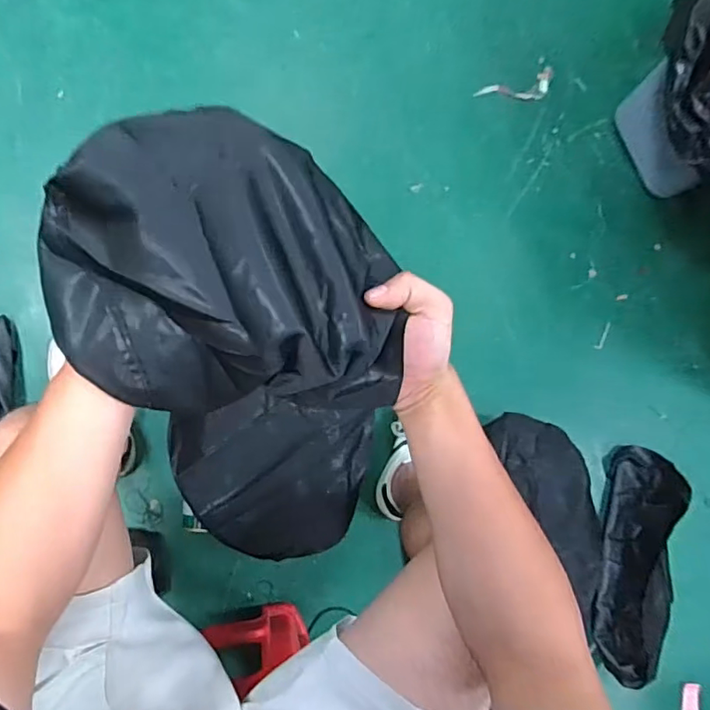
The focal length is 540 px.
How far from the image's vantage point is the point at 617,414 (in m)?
1.113

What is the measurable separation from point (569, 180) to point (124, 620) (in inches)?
45.52

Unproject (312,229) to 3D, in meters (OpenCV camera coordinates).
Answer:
(-0.031, -0.081, 0.378)

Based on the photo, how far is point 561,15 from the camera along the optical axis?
1.317 m

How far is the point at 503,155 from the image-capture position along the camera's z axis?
1.202 metres

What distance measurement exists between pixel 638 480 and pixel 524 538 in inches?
30.27

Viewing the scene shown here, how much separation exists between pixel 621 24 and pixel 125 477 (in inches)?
54.12

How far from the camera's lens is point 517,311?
113.5cm

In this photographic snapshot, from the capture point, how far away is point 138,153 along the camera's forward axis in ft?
1.161

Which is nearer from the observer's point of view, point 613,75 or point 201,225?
point 201,225

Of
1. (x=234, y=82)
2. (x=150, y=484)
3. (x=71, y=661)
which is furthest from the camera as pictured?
(x=234, y=82)

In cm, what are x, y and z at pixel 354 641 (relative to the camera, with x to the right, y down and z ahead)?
(-0.1, 28.8, 51.0)

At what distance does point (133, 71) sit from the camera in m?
1.046

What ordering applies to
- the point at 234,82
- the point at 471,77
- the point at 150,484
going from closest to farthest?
the point at 150,484
the point at 234,82
the point at 471,77

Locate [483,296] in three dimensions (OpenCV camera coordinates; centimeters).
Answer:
(24.7, -10.5, 113.4)

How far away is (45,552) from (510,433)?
79.9cm

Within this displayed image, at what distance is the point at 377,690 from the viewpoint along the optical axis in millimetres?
465

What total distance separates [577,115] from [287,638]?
116.8 cm

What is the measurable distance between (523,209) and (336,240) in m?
0.882

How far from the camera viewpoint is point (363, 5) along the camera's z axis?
46.25 inches

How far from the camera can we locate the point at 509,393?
111.2 cm

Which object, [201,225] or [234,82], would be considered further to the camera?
[234,82]

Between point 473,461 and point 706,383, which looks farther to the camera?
point 706,383
